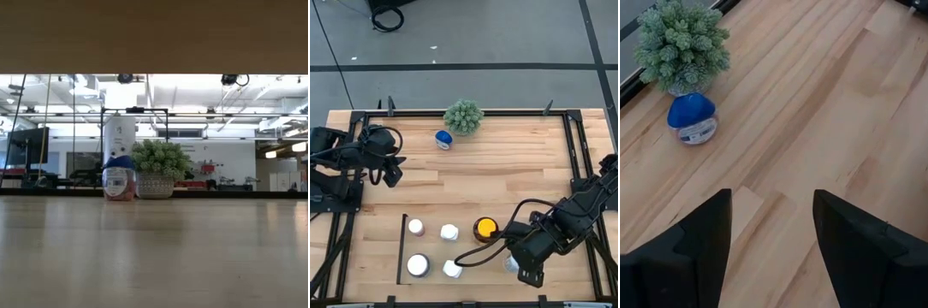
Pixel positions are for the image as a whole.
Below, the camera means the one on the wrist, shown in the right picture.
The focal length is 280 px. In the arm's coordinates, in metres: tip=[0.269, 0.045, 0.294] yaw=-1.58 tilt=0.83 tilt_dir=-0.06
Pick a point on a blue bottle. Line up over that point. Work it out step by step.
Blue bottle: pixel (692, 119)
Where the gripper would land: (749, 272)
Gap right in the picture ~ -0.082 m
Gap up in the picture ~ 0.189 m
Picture right, in the arm's axes = (cos(yaw), sin(yaw)) = (cos(-1.58), sin(-1.58)) = (-0.009, -1.000)
Picture up, in the arm's axes = (-sin(yaw), cos(yaw)) = (1.000, -0.009)
Move = gap right * picture right + gap up * picture up = -0.082 * (-0.009, -1.000) + 0.189 * (1.000, -0.009) = (0.190, 0.080) m
Target = tip + move = (0.269, 0.045) + (0.190, 0.080) = (0.459, 0.125) m
Length of the move = sqrt(0.190**2 + 0.080**2) = 0.206 m
Lined up before moving (within 0.02 m)? 0.206 >= 0.02, so no
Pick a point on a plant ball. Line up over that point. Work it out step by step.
Plant ball: pixel (682, 43)
Where the gripper would land: (749, 272)
Gap right in the picture ~ -0.095 m
Gap up in the picture ~ 0.275 m
Picture right, in the arm's axes = (cos(yaw), sin(yaw)) = (cos(-1.58), sin(-1.58)) = (-0.009, -1.000)
Picture up, in the arm's axes = (-sin(yaw), cos(yaw)) = (1.000, -0.009)
Move = gap right * picture right + gap up * picture up = -0.095 * (-0.009, -1.000) + 0.275 * (1.000, -0.009) = (0.276, 0.093) m
Target = tip + move = (0.269, 0.045) + (0.276, 0.093) = (0.545, 0.138) m
Length of the move = sqrt(0.276**2 + 0.093**2) = 0.291 m
Lined up before moving (within 0.02 m)? 0.291 >= 0.02, so no
